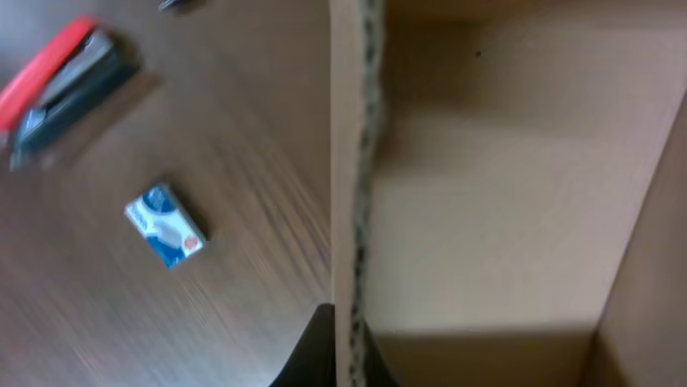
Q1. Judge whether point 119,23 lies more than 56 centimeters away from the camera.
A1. No.

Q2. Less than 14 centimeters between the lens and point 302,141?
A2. No.

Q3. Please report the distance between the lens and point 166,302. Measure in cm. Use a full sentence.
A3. The estimated depth of point 166,302 from the camera is 26.0 centimeters.

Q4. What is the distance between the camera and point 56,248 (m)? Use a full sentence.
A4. From where the picture was taken, point 56,248 is about 0.251 meters away.

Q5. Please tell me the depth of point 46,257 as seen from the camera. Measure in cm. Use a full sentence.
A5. Seen from the camera, point 46,257 lies at a depth of 25.1 centimeters.

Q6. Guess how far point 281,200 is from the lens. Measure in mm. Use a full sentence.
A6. From the viewpoint of this photo, point 281,200 is 261 millimeters away.

